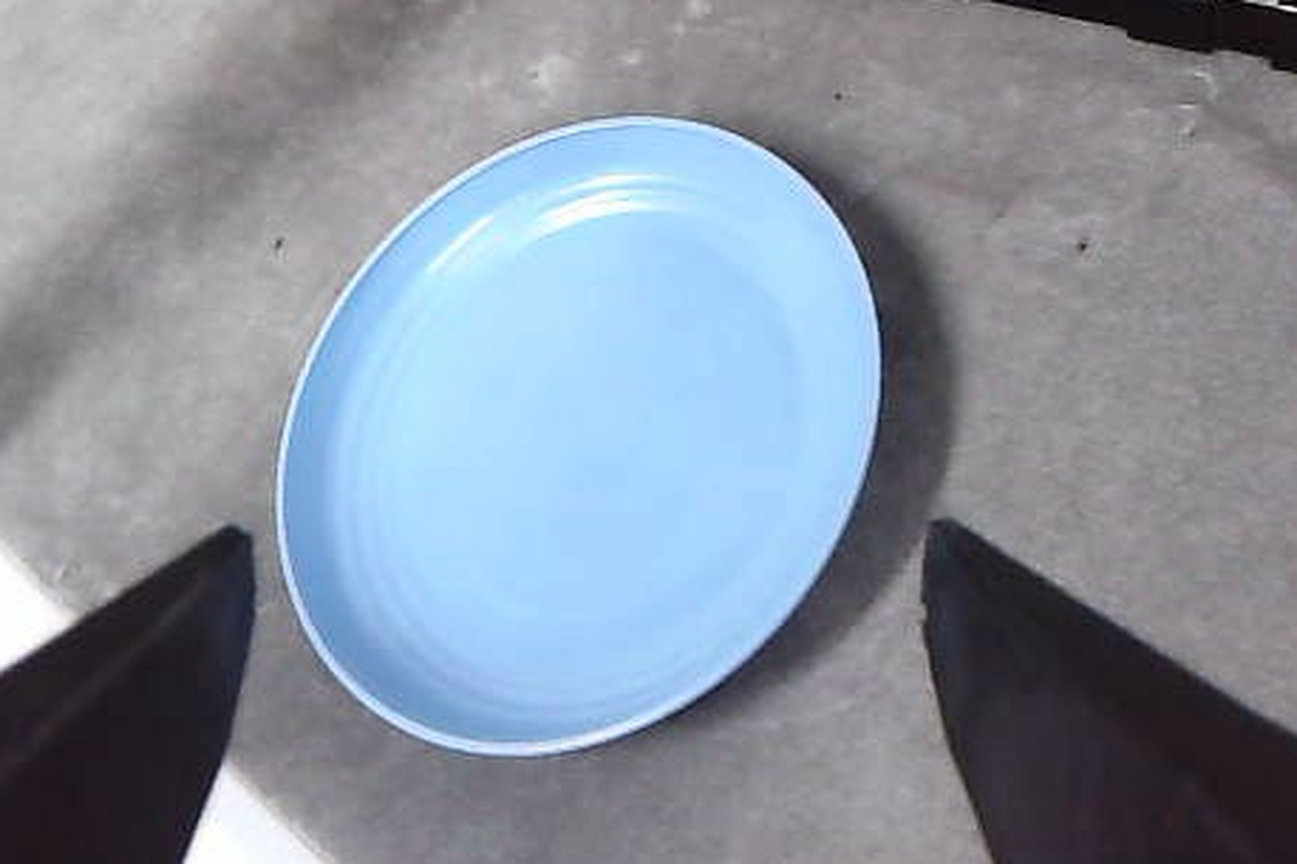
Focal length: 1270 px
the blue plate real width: 20 centimeters
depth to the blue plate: 39 centimeters
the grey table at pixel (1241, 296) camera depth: 33 centimeters
